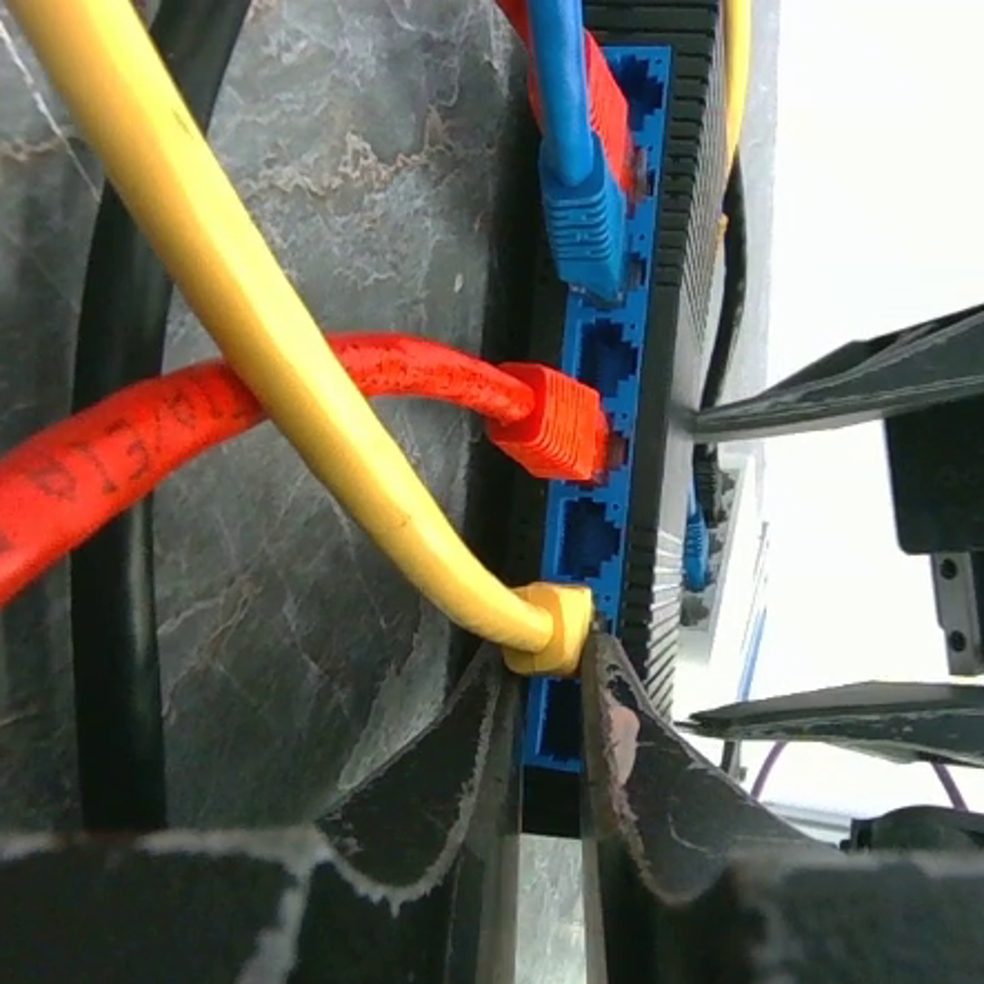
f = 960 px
the yellow plug at (567, 629) from gripper fingertips (centimetres) = 2.0
